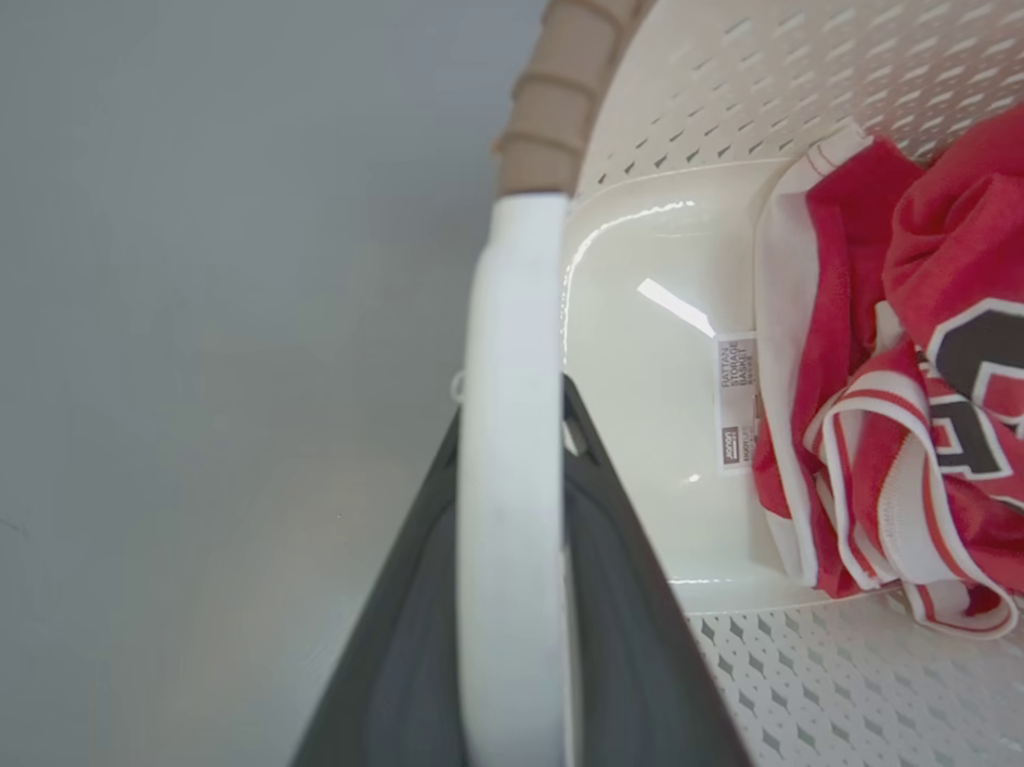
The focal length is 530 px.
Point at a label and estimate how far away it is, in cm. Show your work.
Pixel: (738, 380)
Edge pixels: (734, 334), (741, 471)
Size in the image = √((741 - 734)² + (471 - 334)²) = 137 px
Actual size ≈ 5.0 cm
Depth = focal length · actual size / size in the image = 530 · 5.0 / 137 = 19.3 cm
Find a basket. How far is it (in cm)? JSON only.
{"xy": [752, 66], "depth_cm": 13.0}
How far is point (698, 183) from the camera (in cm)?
17.7
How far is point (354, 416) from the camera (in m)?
0.208
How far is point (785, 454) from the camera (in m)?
0.174
